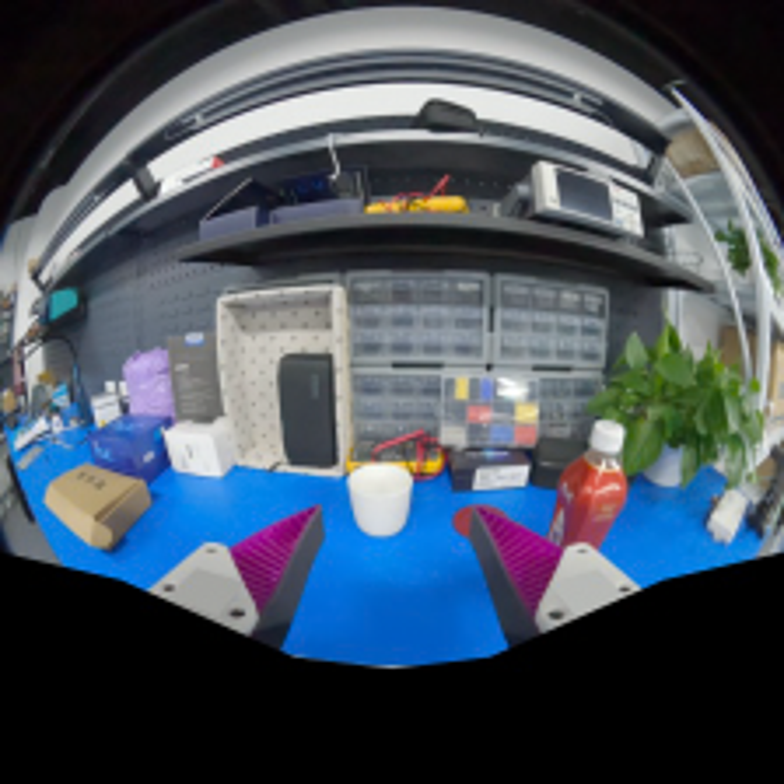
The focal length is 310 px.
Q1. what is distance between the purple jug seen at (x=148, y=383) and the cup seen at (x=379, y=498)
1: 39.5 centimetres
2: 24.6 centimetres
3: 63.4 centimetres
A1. 3: 63.4 centimetres

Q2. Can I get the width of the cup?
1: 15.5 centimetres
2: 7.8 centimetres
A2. 2: 7.8 centimetres

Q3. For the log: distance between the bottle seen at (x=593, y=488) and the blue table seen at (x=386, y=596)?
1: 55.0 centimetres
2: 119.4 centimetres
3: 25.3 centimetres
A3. 3: 25.3 centimetres

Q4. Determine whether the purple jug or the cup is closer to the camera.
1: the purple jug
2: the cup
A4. 2: the cup

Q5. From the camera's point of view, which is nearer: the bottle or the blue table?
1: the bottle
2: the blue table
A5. 1: the bottle

